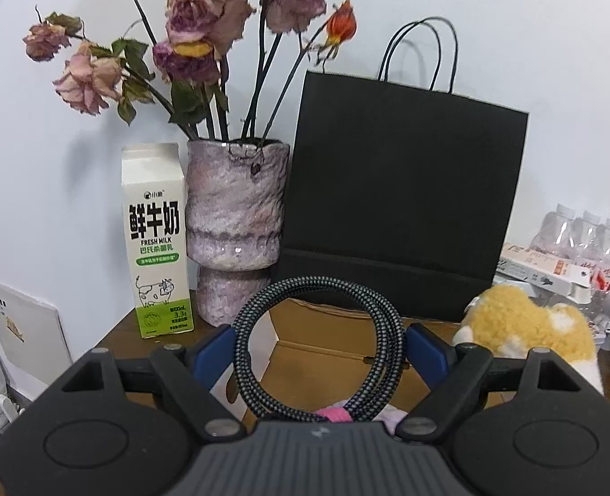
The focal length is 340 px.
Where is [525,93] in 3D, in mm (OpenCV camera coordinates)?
(320, -228, 375)

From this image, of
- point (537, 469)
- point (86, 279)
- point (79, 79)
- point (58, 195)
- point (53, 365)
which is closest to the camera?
point (537, 469)

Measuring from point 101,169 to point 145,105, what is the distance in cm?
14.5

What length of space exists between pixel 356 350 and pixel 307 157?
0.237 meters

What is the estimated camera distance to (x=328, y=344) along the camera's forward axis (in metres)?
0.401

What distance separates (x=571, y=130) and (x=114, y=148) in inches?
29.49

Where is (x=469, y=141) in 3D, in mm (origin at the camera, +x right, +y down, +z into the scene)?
(173, -113, 312)

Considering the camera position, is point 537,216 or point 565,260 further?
point 537,216

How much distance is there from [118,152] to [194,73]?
0.316 m

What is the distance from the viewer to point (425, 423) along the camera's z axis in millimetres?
59

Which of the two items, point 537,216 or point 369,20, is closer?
point 369,20

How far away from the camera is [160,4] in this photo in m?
0.396

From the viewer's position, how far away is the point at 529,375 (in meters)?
0.072

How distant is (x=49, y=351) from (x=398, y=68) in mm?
1029

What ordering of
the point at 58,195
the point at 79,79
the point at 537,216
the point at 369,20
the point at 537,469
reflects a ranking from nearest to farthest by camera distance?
the point at 537,469
the point at 79,79
the point at 369,20
the point at 537,216
the point at 58,195

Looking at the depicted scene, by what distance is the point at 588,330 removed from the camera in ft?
0.522

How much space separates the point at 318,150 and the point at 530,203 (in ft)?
1.126

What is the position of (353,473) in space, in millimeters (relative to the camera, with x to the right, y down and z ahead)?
(8, 38, 46)

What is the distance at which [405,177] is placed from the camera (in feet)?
1.115

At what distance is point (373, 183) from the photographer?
0.348 m

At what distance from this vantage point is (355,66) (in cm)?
40.5

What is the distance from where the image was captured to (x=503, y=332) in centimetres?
16.7

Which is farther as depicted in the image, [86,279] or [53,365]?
[53,365]
